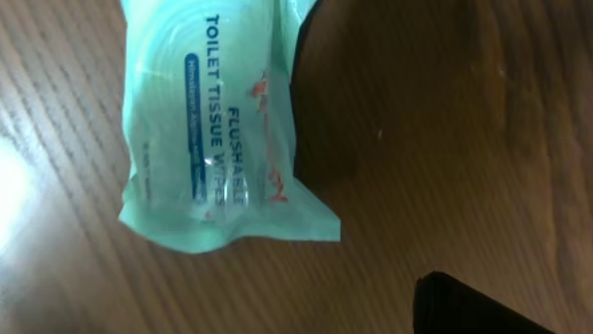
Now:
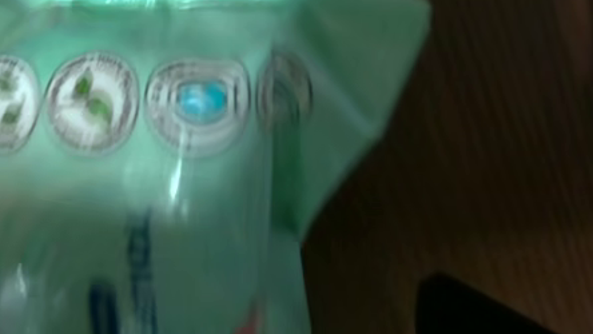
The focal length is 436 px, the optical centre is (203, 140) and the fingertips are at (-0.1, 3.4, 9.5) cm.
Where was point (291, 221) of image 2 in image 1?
[283, 60]
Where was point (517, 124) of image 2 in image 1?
[417, 30]
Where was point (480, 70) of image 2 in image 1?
out of view
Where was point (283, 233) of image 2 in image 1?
[279, 69]
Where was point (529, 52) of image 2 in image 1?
out of view
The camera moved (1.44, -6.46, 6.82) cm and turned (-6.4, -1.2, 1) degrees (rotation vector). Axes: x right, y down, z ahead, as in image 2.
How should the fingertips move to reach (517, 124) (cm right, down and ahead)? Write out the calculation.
In image 1: (417, 30)
Lens distortion: small
Corrected for the turn = (417, 30) rotated by (6.4, 1.2, -1) degrees = (434, -29)
Parallax in y = -29 - 124 = -153 px
Pixels from centre = -29 - 140 = -169 px
Depth = (focal length × move down - pixels from centre × move ahead) / parallax = (436 × (-6.46) - (-169) × 6.82) / (-153) = (-2816.56 - (-1152.58)) / (-153) = -1663.98 / (-153) = 10.9 cm
Right of the camera ≈ 8.0 cm
Down from the camera ≈ -0.4 cm
From the fingertips = (right, down, depth) - fingertips = (8.0, -0.4, 10.9) - (-0.1, 3.4, 9.5) = (8.1, -3.8, 1.4) cm
Would closing now pinch that exact spot? no
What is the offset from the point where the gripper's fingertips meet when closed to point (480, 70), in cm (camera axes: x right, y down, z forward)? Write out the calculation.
In image 1: out of view, so can't triangulate
Depth ≈ 9.9 cm
Right of the camera = (x - centre x) × depth / focal length = (480 - 203) × 9.9 / 436 = 6.3 cm
Down from the camera = (y - centre y) × depth / focal length = (70 - 140) × 9.9 / 436 = -1.6 cm
From the fingertips = (right, down, depth) - fingertips = (6.3, -1.6, 9.9) - (-0.1, 3.4, 9.5) = (6.4, -5.0, 0.4) cm
Would closing now pinch that exact spot? no
